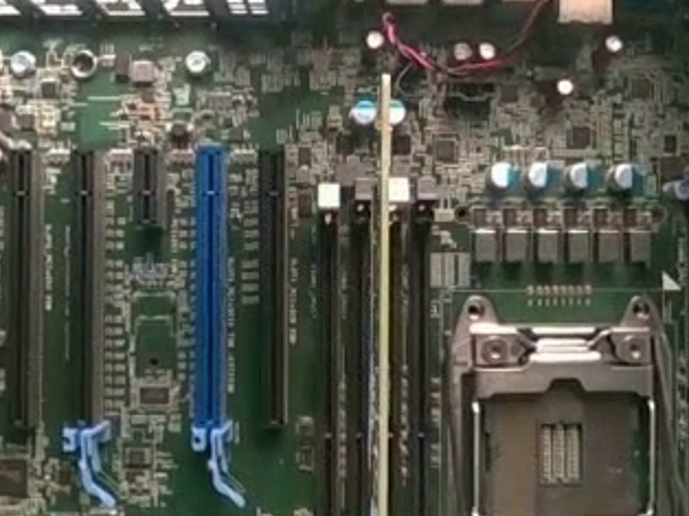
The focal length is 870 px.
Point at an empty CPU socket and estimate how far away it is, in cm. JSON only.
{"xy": [560, 438], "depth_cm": 28.7}
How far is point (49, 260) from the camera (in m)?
0.287
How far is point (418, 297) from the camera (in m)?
0.287
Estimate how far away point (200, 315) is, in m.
0.280
